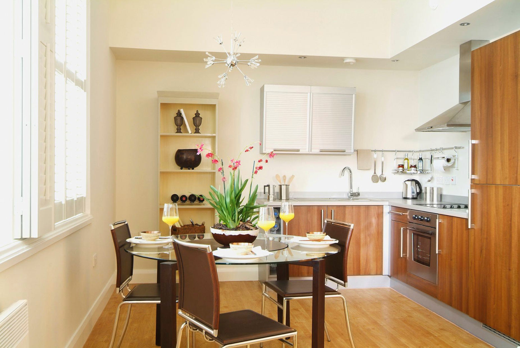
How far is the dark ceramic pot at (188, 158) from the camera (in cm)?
482.4
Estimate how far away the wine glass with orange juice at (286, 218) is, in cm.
267.2
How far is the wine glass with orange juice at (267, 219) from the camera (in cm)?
251.2
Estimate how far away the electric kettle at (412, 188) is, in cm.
514.8
